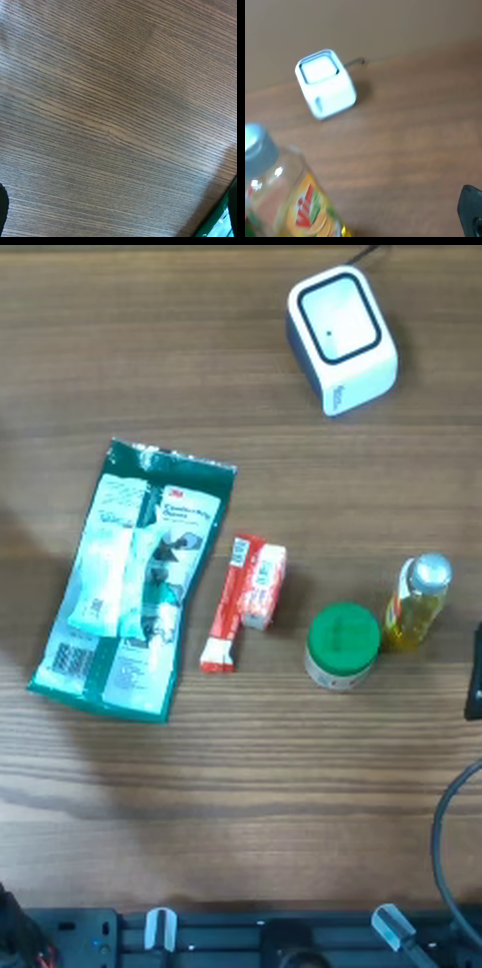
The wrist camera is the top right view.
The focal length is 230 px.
Measured from the camera, the bottle @ 285,190 is 161 mm away.
In this image, the depth of the scanner @ 326,84 is roughly 433 mm.
With respect to the fingers, the scanner @ 326,84 is located on the left.
To bring the tool in line with the bottle @ 285,190, nudge it left.
